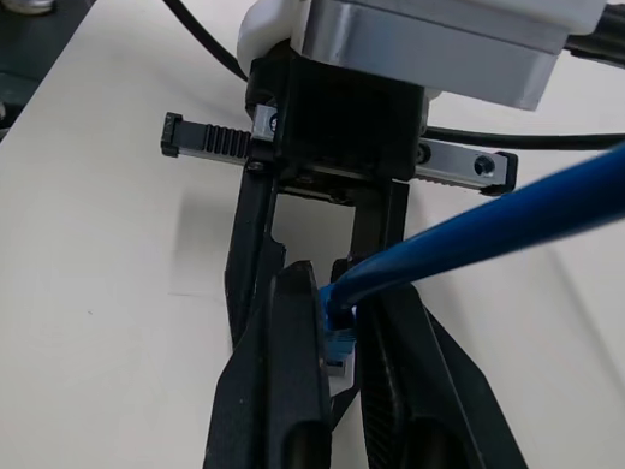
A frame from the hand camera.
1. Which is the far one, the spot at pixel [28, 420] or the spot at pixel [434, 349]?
the spot at pixel [28, 420]
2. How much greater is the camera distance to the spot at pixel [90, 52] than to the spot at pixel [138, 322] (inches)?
approx. 2.7 in
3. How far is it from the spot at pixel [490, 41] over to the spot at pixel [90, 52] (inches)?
approx. 8.7 in
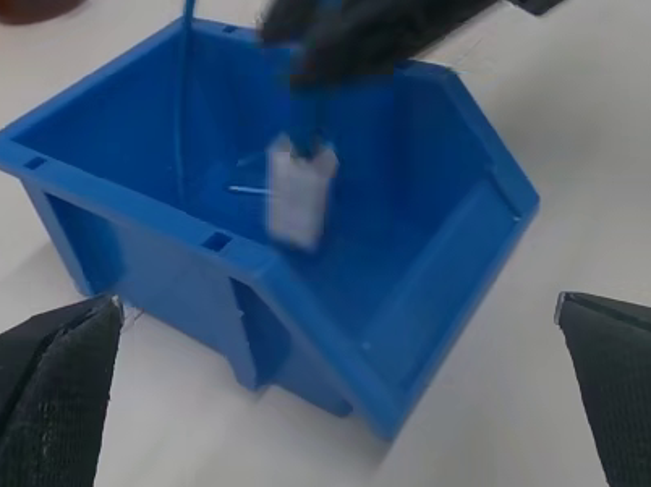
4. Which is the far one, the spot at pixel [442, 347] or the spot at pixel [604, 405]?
the spot at pixel [442, 347]
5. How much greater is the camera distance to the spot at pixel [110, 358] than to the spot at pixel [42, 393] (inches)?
approx. 1.1 in
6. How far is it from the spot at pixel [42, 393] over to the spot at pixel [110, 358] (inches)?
approx. 1.1 in
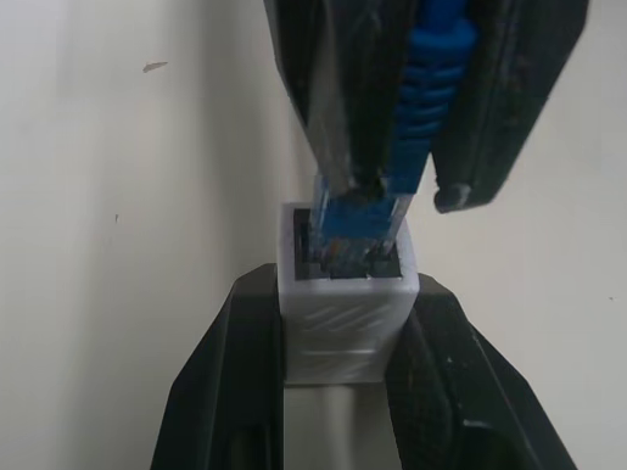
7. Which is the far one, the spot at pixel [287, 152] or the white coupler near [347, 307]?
the spot at pixel [287, 152]
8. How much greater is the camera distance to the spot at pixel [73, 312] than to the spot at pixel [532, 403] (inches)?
approx. 1.4 in
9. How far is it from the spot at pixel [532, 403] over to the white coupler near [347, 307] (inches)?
approx. 1.1 in
